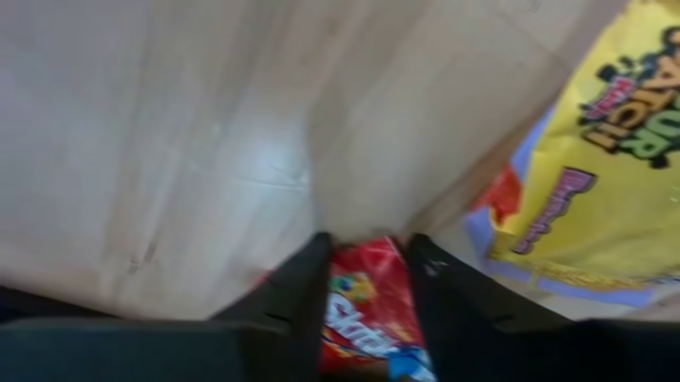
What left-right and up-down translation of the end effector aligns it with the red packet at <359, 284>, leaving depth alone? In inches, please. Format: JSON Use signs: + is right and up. {"right_in": -0.2, "up_in": -0.3}
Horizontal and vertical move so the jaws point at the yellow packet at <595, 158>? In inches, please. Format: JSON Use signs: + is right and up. {"right_in": 1.4, "up_in": 1.6}
